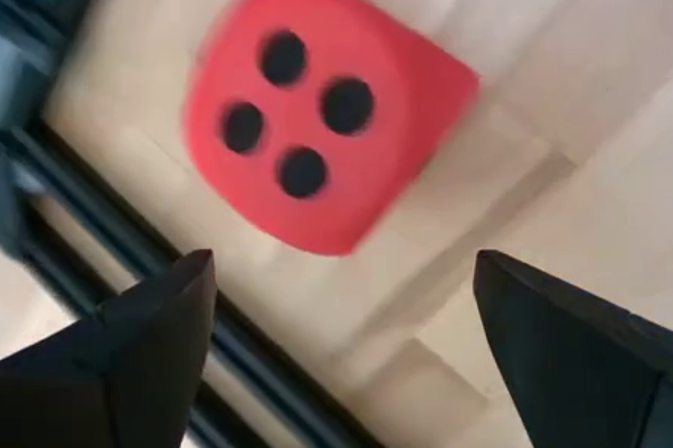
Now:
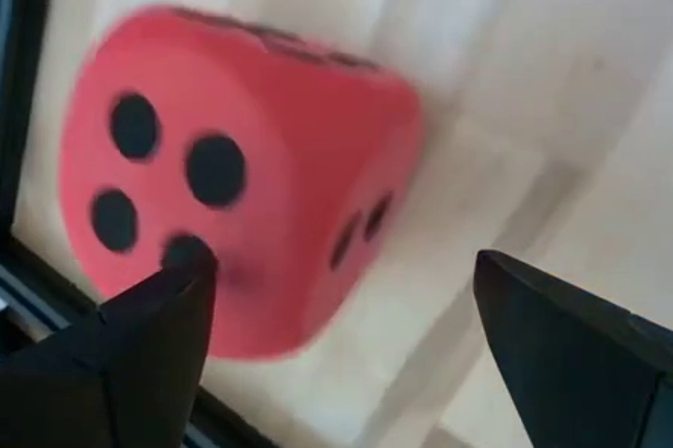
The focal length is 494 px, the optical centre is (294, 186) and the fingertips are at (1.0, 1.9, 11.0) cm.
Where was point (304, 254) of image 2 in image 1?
[392, 183]
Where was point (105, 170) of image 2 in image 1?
[244, 87]
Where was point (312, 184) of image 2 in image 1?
[419, 132]
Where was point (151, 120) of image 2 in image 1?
[300, 57]
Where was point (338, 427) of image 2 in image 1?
[333, 329]
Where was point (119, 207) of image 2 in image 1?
[250, 118]
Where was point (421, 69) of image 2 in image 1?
[474, 57]
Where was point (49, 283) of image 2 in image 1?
[85, 174]
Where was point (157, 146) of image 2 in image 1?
[301, 78]
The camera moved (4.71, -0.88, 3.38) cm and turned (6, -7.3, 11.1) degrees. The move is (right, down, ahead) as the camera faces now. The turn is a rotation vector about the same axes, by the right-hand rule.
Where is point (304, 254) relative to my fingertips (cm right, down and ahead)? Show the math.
Same point in image 1: (392, 183)
Lens distortion: small
Without the rotation = (392, 183) rotated by (-6, 7.3, -11.1) degrees = (462, 210)
Shift in x = 462 - 304 = 158 px
Pixels from centre = 462 - 294 = 168 px
Depth = (focal length * move right - pixels from centre * move ahead) / shift = (494 * 4.71 - 168 * 3.38) / 158 = (2326.74 - 567.84) / 158 = 1758.9 / 158 = 11.1 cm
Right of the camera = (x - centre x) * depth / focal length = (304 - 294) * 11.1 / 494 = 0.2 cm
Down from the camera = (y - centre y) * depth / focal length = (254 - 186) * 11.1 / 494 = 1.5 cm
From the fingertips = (right, down, depth) - fingertips = (0.2, 1.5, 11.1) - (1.0, 1.9, 11.0) = (-0.8, -0.4, 0.1) cm
Between the fingers? yes
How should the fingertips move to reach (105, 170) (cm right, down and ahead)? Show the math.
Same point in image 1: (244, 87)
Lens distortion: small
Without the rotation = (244, 87) rotated by (-6, 7.3, -11.1) degrees = (294, 145)
Shift in x = 294 - 105 = 189 px
Pixels from centre = 294 - 294 = 0 px
Depth = (focal length * move right - pixels from centre * move ahead) / shift = (494 * 4.71 - 0 * 3.38) / 189 = (2326.74 - 0) / 189 = 2326.74 / 189 = 12.3 cm
Right of the camera = (x - centre x) * depth / focal length = (105 - 294) * 12.3 / 494 = -4.7 cm
Down from the camera = (y - centre y) * depth / focal length = (170 - 186) * 12.3 / 494 = -0.4 cm
From the fingertips = (right, down, depth) - fingertips = (-4.7, -0.4, 12.3) - (1.0, 1.9, 11.0) = (-5.7, -2.3, 1.3) cm
Between the fingers? no
